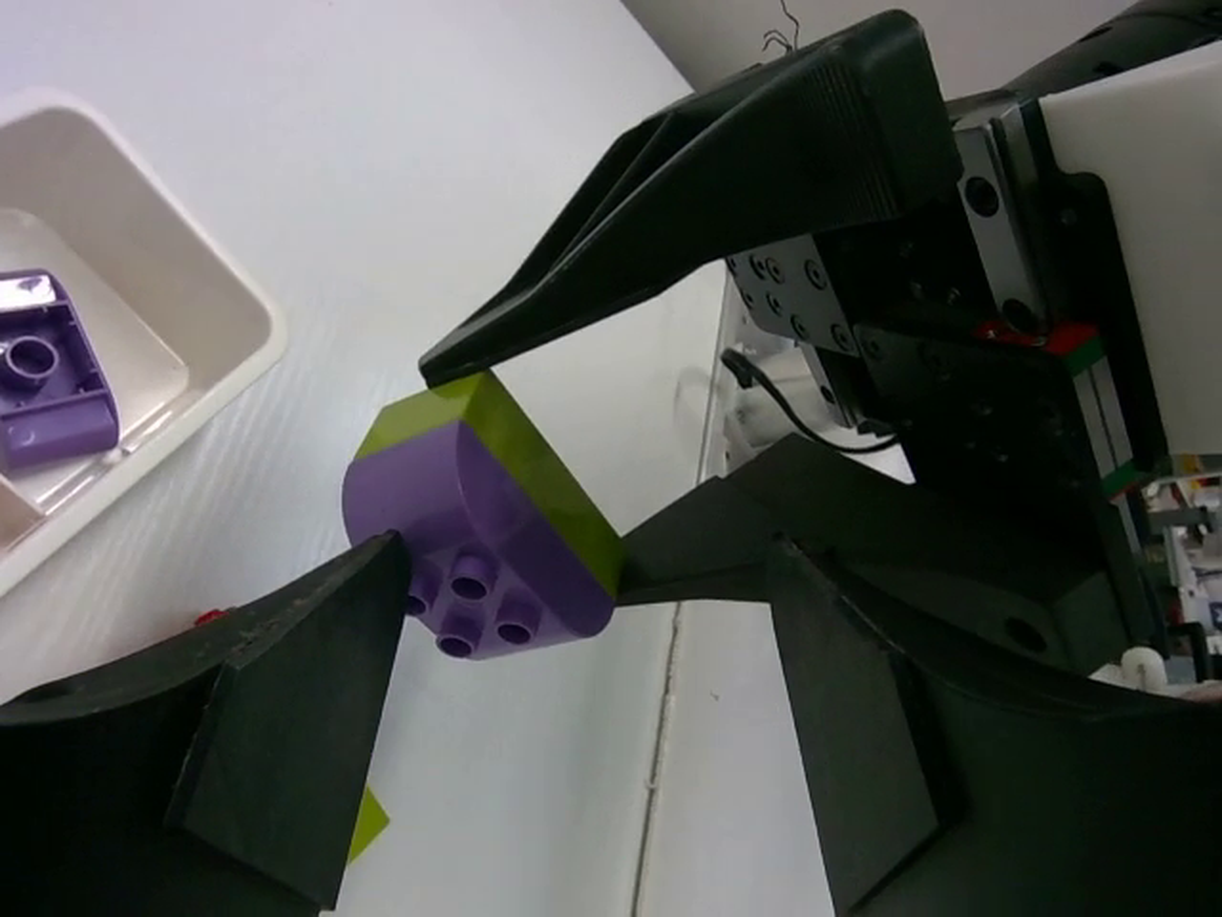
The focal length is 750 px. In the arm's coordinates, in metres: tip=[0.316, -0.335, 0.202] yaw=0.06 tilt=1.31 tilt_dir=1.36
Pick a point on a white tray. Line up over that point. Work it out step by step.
White tray: pixel (184, 333)
Spot straight below the gripper: (240, 631)
Error right in the picture ≈ -0.042 m
Error up in the picture ≈ 0.102 m
Picture right, in the arm's axes = (cos(yaw), sin(yaw)) = (cos(0.06), sin(0.06)) = (0.998, 0.060)
Picture up, in the arm's axes = (-sin(yaw), cos(yaw)) = (-0.060, 0.998)
Move = error right · picture right + error up · picture up = -0.042 · (0.998, 0.060) + 0.102 · (-0.060, 0.998) = (-0.048, 0.099) m
Target = tip + move = (0.316, -0.335) + (-0.048, 0.099) = (0.268, -0.236) m
Length of the move = √((-0.048)² + 0.099²) = 0.110 m
Lined up already (within 0.02 m)? 0.110 ≥ 0.02, so no
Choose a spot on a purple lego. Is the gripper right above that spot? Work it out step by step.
Purple lego: pixel (58, 402)
Spot straight below the gripper: (240, 631)
Error right in the picture ≈ -0.074 m
Error up in the picture ≈ 0.062 m
Picture right, in the arm's axes = (cos(yaw), sin(yaw)) = (cos(0.06), sin(0.06)) = (0.998, 0.060)
Picture up, in the arm's axes = (-sin(yaw), cos(yaw)) = (-0.060, 0.998)
Move = error right · picture right + error up · picture up = -0.074 · (0.998, 0.060) + 0.062 · (-0.060, 0.998) = (-0.078, 0.057) m
Target = tip + move = (0.316, -0.335) + (-0.078, 0.057) = (0.238, -0.278) m
Length of the move = √((-0.078)² + 0.057²) = 0.097 m
Lined up (within 0.02 m)? 0.097 ≥ 0.02, so no
